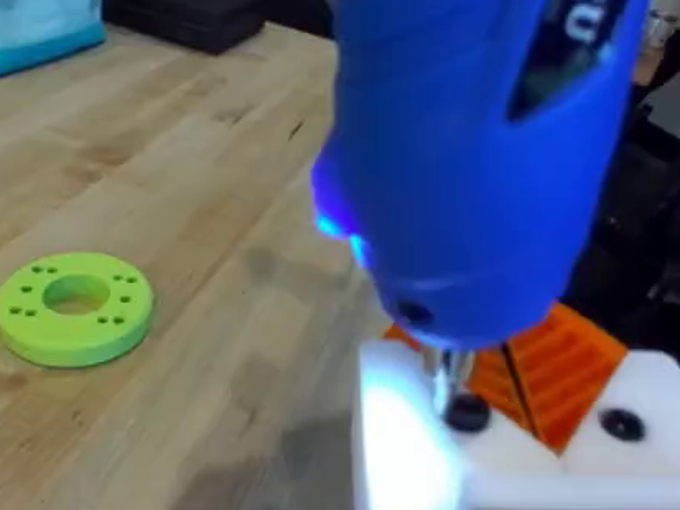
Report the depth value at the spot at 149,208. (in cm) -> 48 cm.
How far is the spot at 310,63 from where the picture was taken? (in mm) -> 832 mm.
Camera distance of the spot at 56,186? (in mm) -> 480 mm.
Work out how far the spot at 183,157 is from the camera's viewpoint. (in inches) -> 22 in.
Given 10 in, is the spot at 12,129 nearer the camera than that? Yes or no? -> No.
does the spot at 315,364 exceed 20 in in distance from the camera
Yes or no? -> No.
